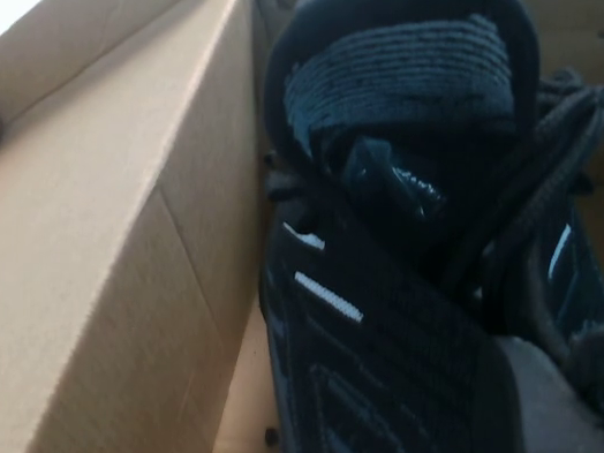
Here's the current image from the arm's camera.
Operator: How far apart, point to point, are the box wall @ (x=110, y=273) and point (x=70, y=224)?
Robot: 4.7 cm
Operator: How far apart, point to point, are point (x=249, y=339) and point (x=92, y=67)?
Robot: 16.3 cm
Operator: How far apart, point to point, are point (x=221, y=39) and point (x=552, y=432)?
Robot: 23.0 cm
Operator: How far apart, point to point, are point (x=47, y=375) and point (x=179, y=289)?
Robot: 7.2 cm
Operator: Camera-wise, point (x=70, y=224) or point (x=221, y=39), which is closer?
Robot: point (x=70, y=224)
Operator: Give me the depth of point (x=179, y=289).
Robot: 24.5 cm
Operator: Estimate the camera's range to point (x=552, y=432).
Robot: 7.7 cm
